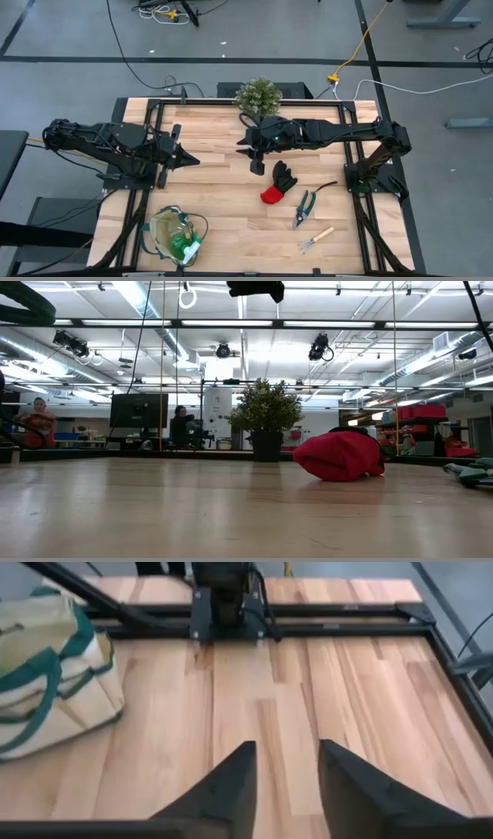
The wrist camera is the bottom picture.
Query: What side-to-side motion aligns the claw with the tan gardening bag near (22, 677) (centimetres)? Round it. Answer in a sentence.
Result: Taken left-right from the claw, the tan gardening bag near (22, 677) is located 24cm to the left.
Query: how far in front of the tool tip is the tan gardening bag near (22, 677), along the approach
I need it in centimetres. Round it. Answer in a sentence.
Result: In the gripper's forward direction, the gap from the tips to the tan gardening bag near (22, 677) measures 20cm.
